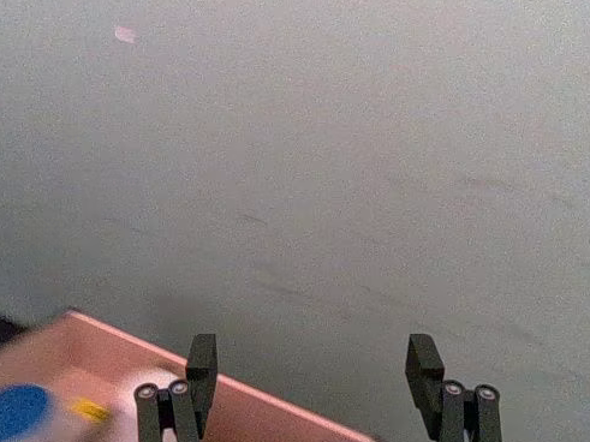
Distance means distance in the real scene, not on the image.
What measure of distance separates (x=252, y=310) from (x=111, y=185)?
0.607 ft

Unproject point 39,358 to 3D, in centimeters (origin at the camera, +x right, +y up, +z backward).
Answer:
(-20.5, -11.0, -37.9)

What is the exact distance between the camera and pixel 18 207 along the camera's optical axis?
1.756ft

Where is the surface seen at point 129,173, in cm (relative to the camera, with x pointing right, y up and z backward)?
(-15.7, 4.5, -44.5)

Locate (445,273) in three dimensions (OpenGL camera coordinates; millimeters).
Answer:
(109, -38, -345)

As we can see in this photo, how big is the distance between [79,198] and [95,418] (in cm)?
22.3

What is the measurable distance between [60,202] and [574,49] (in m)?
0.479

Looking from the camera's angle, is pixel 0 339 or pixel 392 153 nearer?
pixel 392 153

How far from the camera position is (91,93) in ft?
1.413

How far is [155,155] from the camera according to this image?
42.4 centimetres

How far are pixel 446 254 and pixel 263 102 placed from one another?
0.176 metres

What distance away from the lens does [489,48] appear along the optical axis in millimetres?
283

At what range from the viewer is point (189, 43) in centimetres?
37.0

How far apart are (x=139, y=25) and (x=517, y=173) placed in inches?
12.32

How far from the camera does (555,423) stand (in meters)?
0.346

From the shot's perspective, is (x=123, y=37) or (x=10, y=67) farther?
(x=10, y=67)

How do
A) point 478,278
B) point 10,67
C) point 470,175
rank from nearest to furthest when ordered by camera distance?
point 470,175 → point 478,278 → point 10,67

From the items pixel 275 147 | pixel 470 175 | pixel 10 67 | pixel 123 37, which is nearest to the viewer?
pixel 470 175

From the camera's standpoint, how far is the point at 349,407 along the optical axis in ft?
1.387

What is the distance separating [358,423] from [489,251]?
0.656 feet

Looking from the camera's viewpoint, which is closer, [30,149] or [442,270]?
[442,270]

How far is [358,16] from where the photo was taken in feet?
1.013

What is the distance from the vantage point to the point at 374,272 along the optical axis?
369mm
